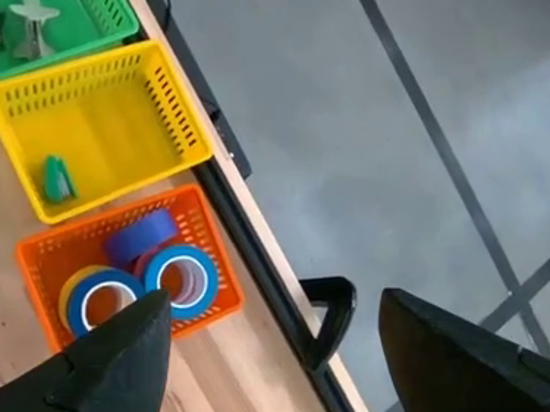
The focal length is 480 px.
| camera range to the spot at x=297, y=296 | 47.5 cm |
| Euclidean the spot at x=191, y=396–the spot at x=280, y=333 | 10.7 cm |
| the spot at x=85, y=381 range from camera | 6.2 cm |
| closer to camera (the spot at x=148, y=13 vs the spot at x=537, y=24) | the spot at x=148, y=13 |
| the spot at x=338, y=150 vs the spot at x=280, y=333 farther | the spot at x=338, y=150 |
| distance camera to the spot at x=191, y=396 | 42.0 cm |
